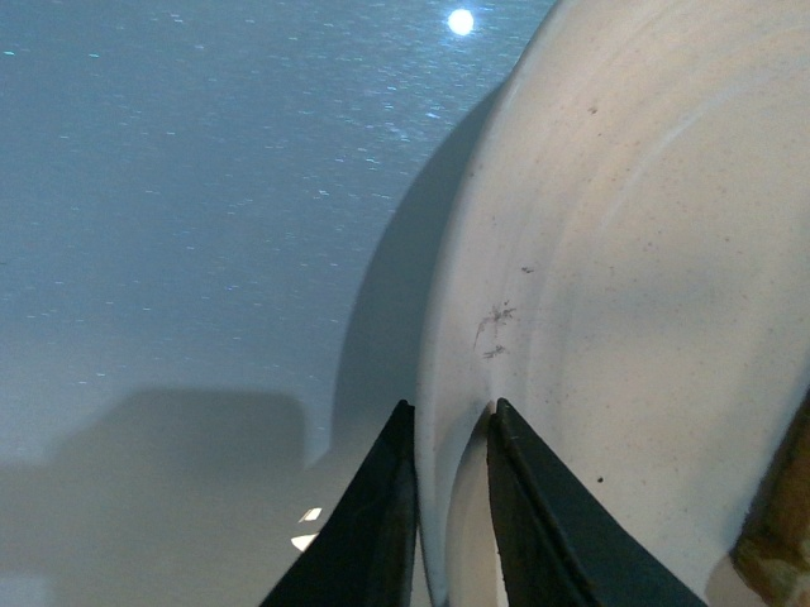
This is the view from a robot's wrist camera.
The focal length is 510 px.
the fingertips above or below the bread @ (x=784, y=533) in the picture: Above
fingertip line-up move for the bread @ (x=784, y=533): 8.0 cm right; 3.5 cm down
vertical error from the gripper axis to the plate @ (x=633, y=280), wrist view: 2.1 cm up
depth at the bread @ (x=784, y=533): 11.8 cm
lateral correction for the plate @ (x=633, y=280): Right
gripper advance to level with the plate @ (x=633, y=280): 1.9 cm
